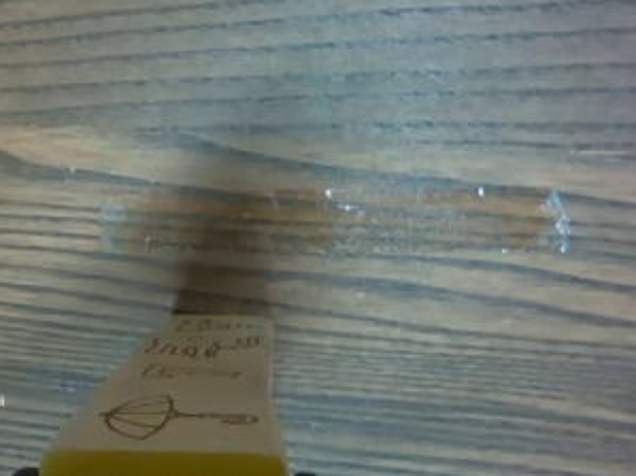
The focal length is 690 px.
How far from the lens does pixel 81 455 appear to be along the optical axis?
0.262ft

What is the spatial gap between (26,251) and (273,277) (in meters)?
0.074

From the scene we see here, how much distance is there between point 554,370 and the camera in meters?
0.207

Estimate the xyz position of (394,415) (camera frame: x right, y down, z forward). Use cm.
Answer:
(2.1, 5.1, 20.5)

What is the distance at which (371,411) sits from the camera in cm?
20.5

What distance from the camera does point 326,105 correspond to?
0.199m

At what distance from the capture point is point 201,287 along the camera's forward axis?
0.199m

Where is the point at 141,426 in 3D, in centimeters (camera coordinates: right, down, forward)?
(-2.4, 2.6, 9.2)

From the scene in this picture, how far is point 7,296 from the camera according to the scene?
0.196 m

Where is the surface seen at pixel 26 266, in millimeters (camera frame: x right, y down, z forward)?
(-87, 9, 196)

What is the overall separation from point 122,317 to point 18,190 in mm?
49

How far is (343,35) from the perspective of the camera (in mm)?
198

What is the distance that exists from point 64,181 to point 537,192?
5.26 inches

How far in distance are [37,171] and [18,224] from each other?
0.017 metres

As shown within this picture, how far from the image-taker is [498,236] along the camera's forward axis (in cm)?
20.4

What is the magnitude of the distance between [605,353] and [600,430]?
2.2cm

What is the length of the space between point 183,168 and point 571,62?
10.9 centimetres

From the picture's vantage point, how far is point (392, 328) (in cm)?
20.4
